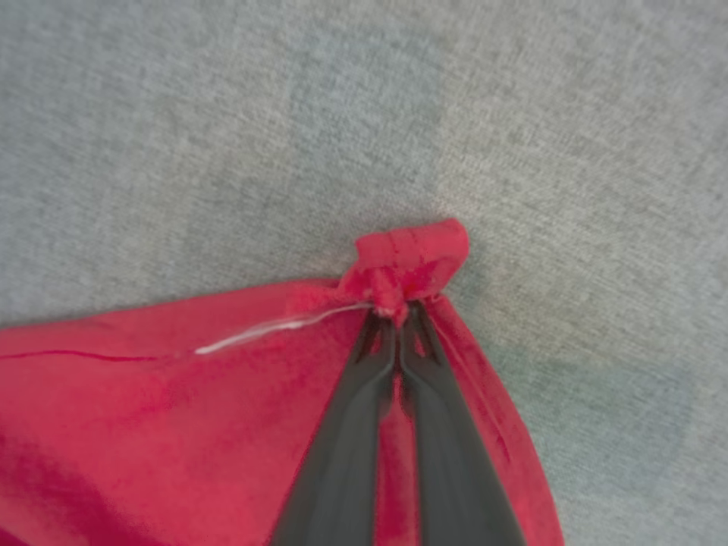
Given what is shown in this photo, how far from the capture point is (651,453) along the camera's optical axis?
0.292ft

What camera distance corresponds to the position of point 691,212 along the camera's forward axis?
76mm

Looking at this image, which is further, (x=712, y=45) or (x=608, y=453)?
(x=608, y=453)

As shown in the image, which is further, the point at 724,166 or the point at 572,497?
the point at 572,497

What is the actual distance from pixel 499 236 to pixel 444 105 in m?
0.032

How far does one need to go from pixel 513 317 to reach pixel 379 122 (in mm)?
55

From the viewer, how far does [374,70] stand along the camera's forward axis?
3.19 inches

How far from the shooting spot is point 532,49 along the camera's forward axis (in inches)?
2.94

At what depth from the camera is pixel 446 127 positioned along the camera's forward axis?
0.266 ft

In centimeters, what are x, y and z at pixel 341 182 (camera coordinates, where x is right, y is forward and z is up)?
(-0.5, 8.8, 2.1)

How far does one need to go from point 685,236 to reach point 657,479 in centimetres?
6.5

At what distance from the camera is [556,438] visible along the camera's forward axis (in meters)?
0.090

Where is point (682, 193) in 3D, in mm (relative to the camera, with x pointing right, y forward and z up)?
(69, 76, 17)

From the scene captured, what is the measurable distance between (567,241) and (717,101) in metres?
0.041

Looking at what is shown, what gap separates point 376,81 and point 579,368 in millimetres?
80

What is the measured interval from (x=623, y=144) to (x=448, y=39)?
0.143 ft

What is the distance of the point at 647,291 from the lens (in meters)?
0.080

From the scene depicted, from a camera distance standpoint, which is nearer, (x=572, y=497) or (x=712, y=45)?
(x=712, y=45)

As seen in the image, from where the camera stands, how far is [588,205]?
7.9 centimetres

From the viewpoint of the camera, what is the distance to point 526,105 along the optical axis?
7.7 cm

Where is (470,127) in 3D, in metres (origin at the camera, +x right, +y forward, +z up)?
(0.023, 0.080, 0.032)
